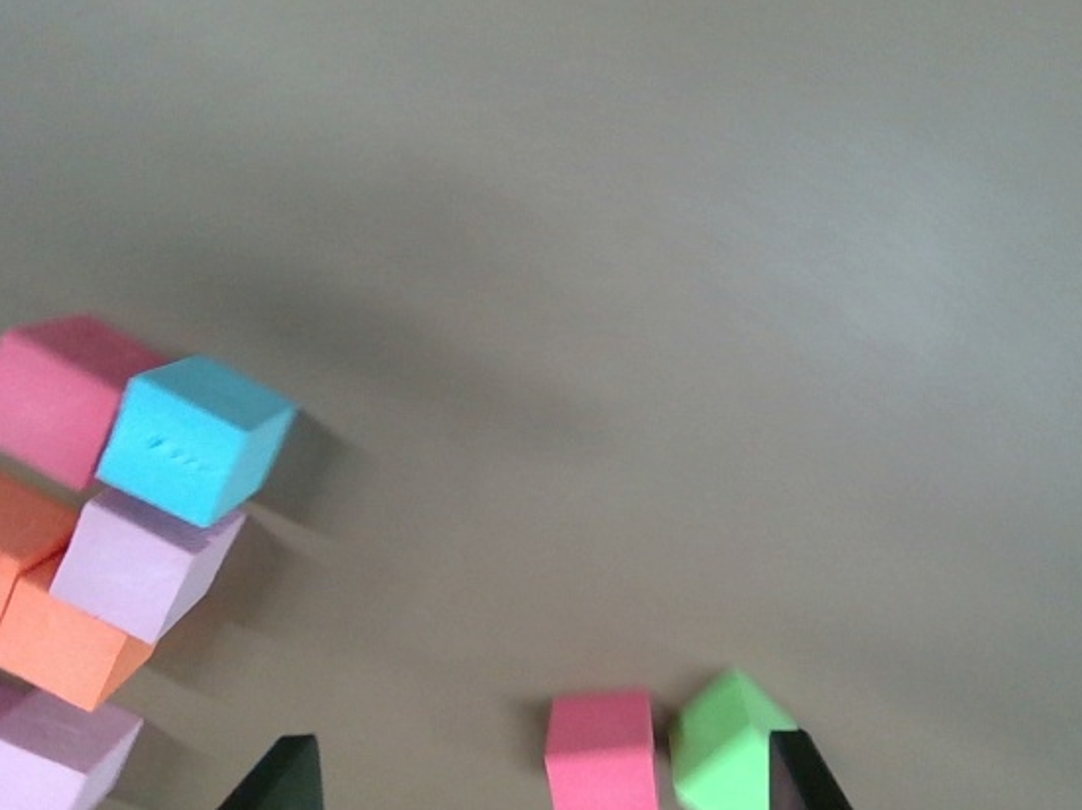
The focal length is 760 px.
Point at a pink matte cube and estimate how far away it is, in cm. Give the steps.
Location: (599, 750)
Edge pixels: (548, 772), (654, 763)
Size in the image = √((654 − 548)² + (772 − 763)²) = 106 px
Physical size ≈ 5.9 cm
Distance from the camera = focal length × physical size ÷ size in the image = 760 × 5.9 ÷ 106 = 42.3 cm
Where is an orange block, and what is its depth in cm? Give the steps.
Location: (48, 641)
Edge pixels: (11, 596), (111, 691)
Size in the image = √((111 − 11)² + (691 − 596)²) = 138 px
Physical size ≈ 7.1 cm
Distance from the camera = focal length × physical size ÷ size in the image = 760 × 7.1 ÷ 138 = 39.1 cm
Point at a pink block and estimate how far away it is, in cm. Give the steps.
Location: (48, 405)
Edge pixels: (23, 460), (99, 320)
Size in the image = √((99 − 23)² + (460 − 320)²) = 159 px
Physical size ≈ 8.3 cm
Distance from the camera = focal length × physical size ÷ size in the image = 760 × 8.3 ÷ 159 = 39.7 cm
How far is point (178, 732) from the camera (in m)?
0.49
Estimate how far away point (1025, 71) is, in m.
0.36
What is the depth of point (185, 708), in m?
0.49
